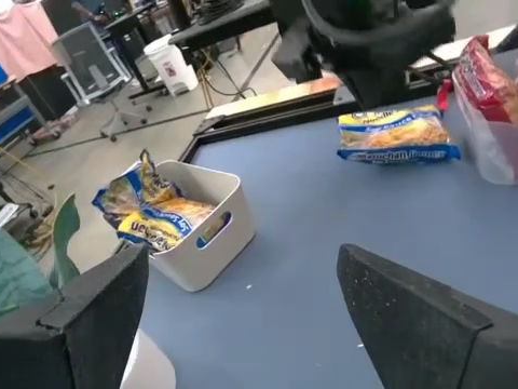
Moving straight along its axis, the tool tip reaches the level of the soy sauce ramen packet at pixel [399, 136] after 32 cm.
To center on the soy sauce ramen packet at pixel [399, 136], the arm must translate right.
